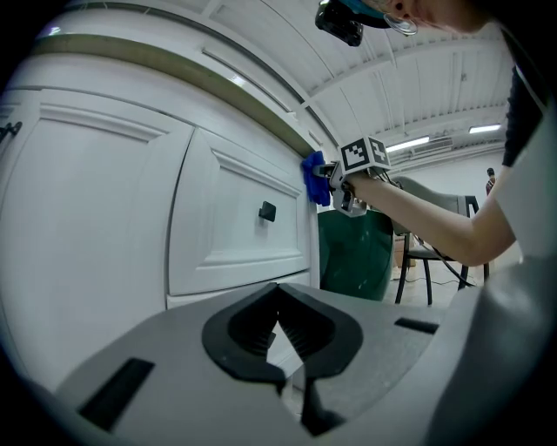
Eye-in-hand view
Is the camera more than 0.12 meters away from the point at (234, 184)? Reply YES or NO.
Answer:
YES
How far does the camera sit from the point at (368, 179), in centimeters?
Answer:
The depth is 23.0 centimeters.
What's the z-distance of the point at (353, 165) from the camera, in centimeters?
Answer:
21.7 centimeters from the camera.
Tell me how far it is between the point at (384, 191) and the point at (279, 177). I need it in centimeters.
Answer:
Approximately 21.6 centimeters.
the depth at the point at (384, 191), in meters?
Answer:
The camera is 0.212 meters from the point at (384, 191).
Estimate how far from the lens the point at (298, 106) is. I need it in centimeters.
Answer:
177.9 centimeters.
